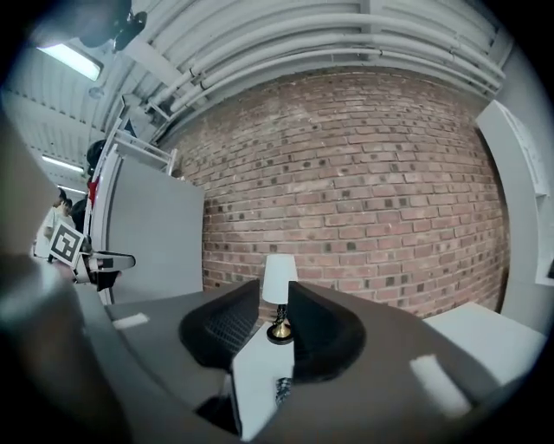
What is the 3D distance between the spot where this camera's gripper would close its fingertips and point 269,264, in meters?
0.417

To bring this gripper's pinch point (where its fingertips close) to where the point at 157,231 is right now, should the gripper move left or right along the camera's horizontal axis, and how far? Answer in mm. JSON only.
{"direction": "left", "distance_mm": 506}

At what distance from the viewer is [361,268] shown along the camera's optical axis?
0.489 metres

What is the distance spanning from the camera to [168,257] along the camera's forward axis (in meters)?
0.503

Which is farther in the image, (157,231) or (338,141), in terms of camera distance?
(338,141)

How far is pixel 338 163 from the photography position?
22.72 inches

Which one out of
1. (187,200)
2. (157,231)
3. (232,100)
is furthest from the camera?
(232,100)

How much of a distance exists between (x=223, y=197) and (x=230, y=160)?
251 mm

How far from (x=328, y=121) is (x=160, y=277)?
3.793 feet

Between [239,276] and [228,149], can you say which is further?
[228,149]

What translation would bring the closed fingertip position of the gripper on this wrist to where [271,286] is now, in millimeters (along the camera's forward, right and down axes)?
(358, -4, 207)

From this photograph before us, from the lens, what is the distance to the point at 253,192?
71.6 centimetres

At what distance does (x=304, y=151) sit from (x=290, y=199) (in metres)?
0.276

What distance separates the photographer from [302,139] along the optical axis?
25.83 inches

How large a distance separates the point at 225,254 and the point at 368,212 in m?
0.771

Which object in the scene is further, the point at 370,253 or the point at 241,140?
the point at 241,140

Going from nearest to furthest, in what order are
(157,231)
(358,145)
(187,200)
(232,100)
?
(157,231) < (358,145) < (187,200) < (232,100)

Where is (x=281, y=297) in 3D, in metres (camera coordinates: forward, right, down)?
(0.437, 0.027, 0.288)

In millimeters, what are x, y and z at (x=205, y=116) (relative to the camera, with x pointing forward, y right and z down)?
(1041, -691, -1018)

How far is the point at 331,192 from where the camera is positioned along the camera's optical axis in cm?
57.6

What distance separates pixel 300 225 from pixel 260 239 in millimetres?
214

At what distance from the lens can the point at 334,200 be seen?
56.7 cm

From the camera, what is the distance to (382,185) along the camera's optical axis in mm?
497

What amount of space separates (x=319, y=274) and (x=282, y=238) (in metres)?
0.241

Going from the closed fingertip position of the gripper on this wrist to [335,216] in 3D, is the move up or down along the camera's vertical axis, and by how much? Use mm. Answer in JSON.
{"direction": "up", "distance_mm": 60}

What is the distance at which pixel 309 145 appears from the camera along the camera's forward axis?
63.9cm

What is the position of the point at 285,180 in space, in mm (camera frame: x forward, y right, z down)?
(660, 56, -191)
